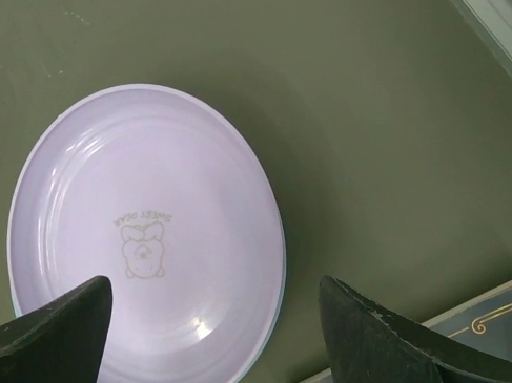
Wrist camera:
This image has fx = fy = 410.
Q: Imagine wiping the image blank with a sideways stroke beginning at the right border. Does the lilac plate at column 142, row 191 vanish ahead of the centre point? Answer in JSON.
A: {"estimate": "no"}
Q: Which side edge of the image, left or right, would the lilac plate at column 142, row 191 reach first if pushed sideways along the shortest route out? Answer in JSON.
A: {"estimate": "left"}
